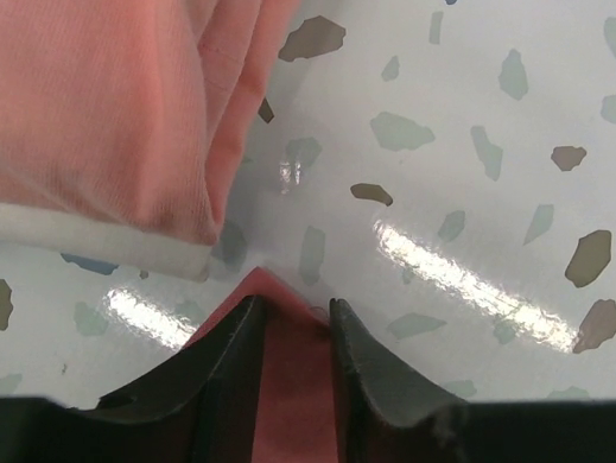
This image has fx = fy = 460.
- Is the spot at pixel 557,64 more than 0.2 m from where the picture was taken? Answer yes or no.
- No
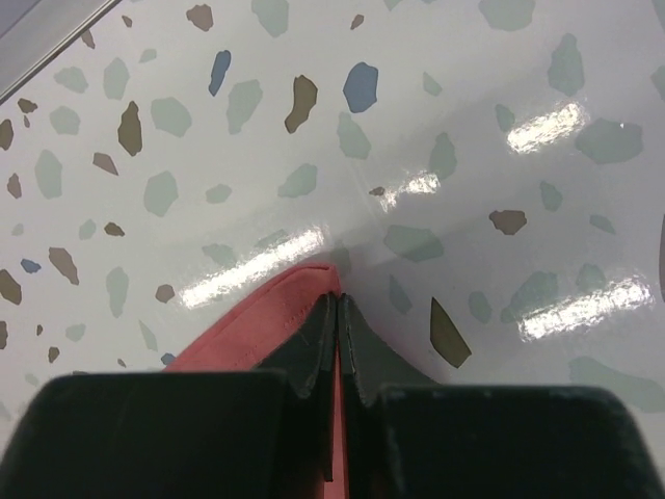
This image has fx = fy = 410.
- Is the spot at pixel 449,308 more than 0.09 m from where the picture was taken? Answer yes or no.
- Yes
